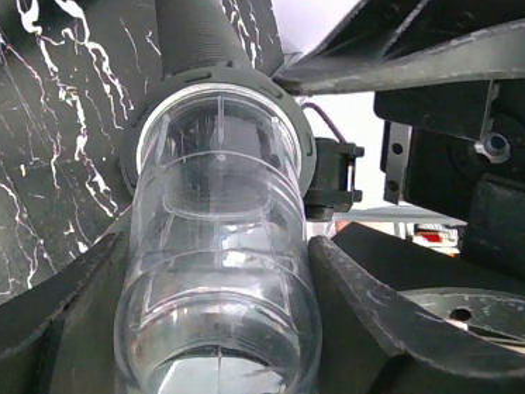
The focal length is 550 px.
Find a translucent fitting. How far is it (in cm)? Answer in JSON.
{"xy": [216, 321], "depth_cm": 10.5}
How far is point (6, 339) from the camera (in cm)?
7.6
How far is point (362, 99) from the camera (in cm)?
88.1
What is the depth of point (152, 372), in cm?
10.5
